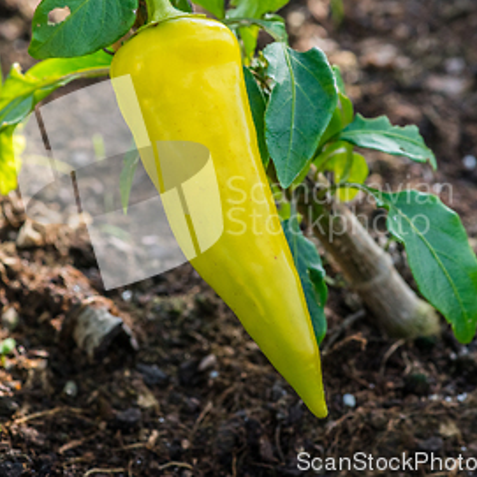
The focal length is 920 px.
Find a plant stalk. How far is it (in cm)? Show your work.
Pixel: (366, 268)
Endpoints: (303, 192), (425, 335)
Apparent size = √((425 − 303)² + (335 − 192)²) = 188 px
Real size ≈ 6.8 cm
Depth = focal length × real size / apparent size = 920 × 6.8 / 188 = 33.3 cm
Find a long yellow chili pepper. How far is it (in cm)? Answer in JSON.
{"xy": [238, 187], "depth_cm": 25.1}
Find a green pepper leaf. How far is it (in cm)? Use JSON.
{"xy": [14, 111], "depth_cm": 29.8}
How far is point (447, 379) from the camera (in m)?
0.339
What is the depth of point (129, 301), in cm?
37.4
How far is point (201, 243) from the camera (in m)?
0.257
